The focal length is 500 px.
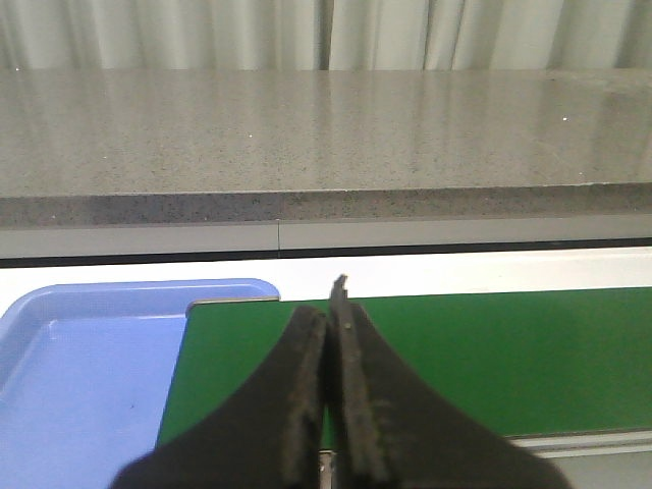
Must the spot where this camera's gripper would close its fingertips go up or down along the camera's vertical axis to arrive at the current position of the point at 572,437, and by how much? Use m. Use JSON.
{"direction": "down", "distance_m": 0.101}

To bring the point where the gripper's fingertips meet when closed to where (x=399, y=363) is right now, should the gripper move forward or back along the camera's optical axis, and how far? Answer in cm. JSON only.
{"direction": "back", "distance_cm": 3.3}

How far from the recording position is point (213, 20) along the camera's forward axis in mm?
1062

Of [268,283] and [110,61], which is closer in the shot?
[268,283]

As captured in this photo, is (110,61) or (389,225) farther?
(110,61)

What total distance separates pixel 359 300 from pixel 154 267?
277mm

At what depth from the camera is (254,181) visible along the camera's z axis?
0.59 metres

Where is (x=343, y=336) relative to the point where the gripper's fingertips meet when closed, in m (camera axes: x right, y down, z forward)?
(0.004, -0.012, -0.024)

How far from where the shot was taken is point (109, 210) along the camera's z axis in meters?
0.56

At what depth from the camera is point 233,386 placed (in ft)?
1.15

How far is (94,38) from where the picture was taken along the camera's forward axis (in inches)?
40.85

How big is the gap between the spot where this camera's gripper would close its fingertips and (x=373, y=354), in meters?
0.03

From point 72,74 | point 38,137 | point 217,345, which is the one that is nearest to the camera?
point 217,345

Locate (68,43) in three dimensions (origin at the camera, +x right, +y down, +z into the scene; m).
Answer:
(-0.542, -0.380, 1.066)

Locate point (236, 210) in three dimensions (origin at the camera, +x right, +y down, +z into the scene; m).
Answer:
(-0.103, -0.016, 0.578)

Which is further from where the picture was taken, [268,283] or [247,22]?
[247,22]

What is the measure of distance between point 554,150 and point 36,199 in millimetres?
649

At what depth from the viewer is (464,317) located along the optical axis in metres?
0.41

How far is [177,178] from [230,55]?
0.59 meters

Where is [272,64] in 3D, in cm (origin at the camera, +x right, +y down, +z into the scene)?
(-12.0, -35.3, 111.6)

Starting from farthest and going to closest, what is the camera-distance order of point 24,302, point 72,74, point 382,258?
point 72,74 > point 382,258 > point 24,302

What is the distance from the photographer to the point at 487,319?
41.1cm

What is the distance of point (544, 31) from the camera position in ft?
3.70

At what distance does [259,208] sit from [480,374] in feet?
1.03

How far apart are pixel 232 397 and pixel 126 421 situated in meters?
0.38

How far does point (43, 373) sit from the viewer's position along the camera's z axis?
1.453ft

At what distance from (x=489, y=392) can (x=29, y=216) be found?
0.50 metres
